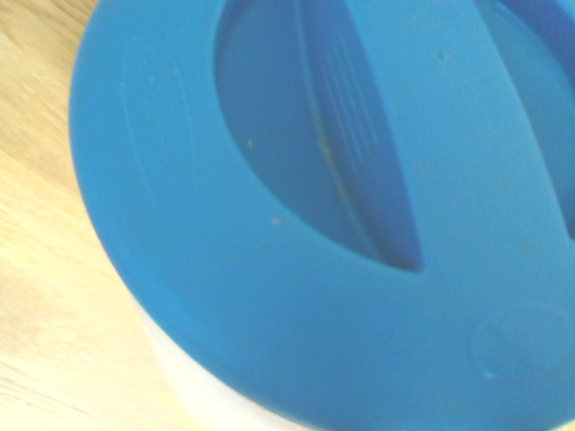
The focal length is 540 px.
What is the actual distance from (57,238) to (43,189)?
0.03m

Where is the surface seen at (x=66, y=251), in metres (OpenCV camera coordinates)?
(-0.139, 0.026, 0.343)

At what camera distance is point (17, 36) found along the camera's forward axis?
293 millimetres

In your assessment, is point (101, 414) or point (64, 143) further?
point (101, 414)

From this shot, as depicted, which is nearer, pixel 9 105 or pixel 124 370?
pixel 9 105

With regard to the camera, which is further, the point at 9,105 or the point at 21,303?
the point at 21,303

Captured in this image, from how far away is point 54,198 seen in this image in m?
0.33

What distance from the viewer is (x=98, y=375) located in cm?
38.3

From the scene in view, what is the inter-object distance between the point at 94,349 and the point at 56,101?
17.0cm

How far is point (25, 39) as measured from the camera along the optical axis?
29.5 cm

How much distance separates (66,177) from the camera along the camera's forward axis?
329 mm

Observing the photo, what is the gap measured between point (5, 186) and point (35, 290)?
70 mm

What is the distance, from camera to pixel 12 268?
330 millimetres

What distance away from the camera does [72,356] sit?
36.9 cm

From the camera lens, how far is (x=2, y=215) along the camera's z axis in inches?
12.49

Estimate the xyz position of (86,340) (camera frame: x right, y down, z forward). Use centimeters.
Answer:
(-13.6, 8.8, 37.0)
